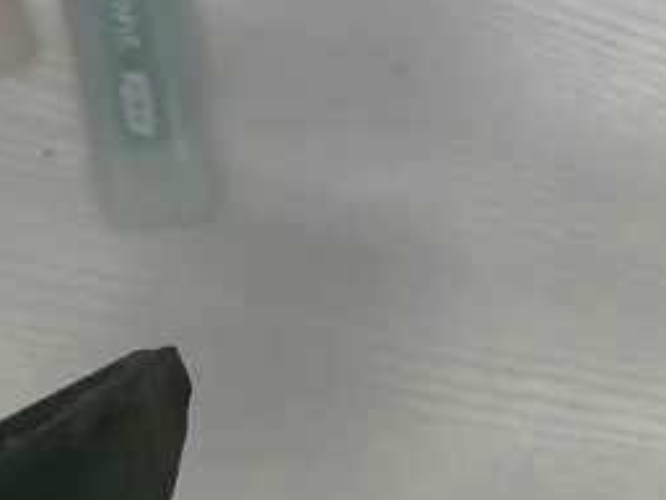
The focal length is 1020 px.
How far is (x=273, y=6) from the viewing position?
0.220 metres

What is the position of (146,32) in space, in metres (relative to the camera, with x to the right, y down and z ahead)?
(-0.037, -0.045, 0.218)

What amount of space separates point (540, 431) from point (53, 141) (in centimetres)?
13.0

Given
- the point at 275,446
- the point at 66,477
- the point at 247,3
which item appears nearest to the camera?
the point at 66,477

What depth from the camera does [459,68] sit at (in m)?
0.226

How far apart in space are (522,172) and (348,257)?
0.045m

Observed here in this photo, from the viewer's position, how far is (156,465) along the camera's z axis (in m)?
0.146

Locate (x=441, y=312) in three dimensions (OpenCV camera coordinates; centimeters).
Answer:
(2.6, 1.5, 23.8)

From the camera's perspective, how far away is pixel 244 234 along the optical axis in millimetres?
231

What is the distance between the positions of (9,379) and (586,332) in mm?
132

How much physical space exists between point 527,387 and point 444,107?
2.80 inches

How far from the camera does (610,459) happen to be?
249mm

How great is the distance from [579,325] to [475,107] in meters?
0.059

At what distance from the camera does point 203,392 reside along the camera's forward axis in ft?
0.779

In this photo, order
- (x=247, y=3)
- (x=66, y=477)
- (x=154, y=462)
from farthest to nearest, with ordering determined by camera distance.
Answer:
(x=247, y=3) → (x=154, y=462) → (x=66, y=477)

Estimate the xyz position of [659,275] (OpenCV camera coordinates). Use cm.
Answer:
(8.0, 0.6, 24.0)

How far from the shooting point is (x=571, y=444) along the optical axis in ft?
0.813

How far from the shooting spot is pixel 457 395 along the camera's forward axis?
24.3 centimetres

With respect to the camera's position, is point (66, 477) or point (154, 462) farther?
point (154, 462)

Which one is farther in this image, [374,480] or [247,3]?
[374,480]

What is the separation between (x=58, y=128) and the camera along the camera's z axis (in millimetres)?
222

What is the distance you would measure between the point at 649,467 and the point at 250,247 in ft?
0.378
